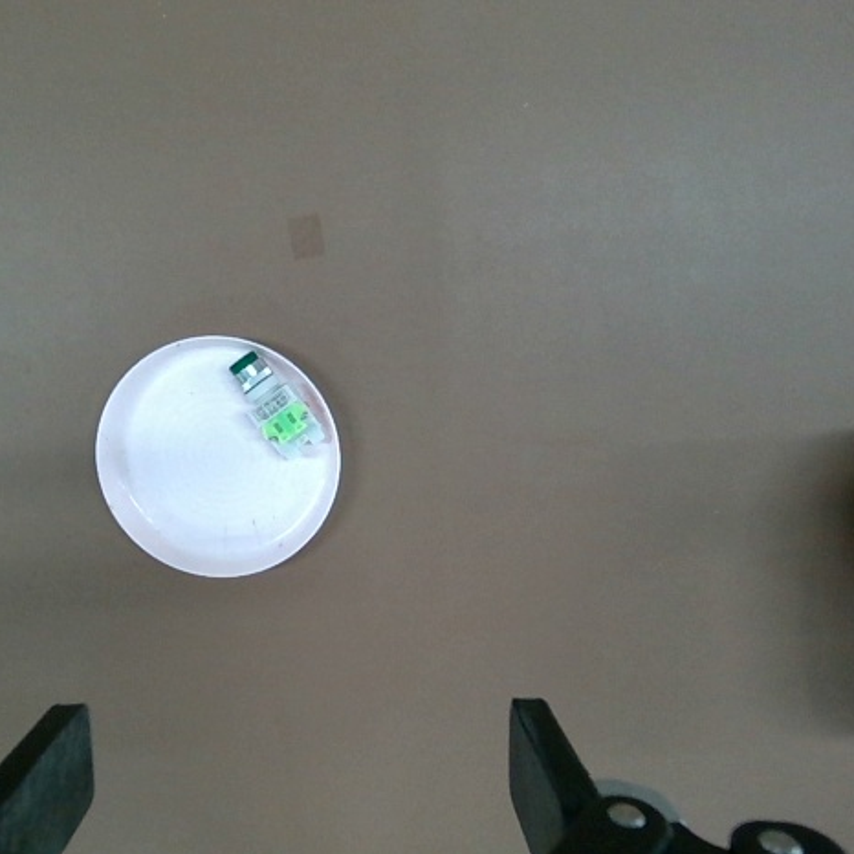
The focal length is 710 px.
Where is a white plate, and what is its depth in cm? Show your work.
Pixel: (200, 490)
Opposite edges: (96, 457), (339, 457)
Size in pixels = 339 - 96 = 243 px
Real size ~ 18.6 cm
Distance = focal length * real size / size in pixels = 710 * 18.6 / 243 = 54.3 cm
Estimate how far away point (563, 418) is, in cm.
54.6
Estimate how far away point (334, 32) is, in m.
0.503
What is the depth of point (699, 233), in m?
0.520
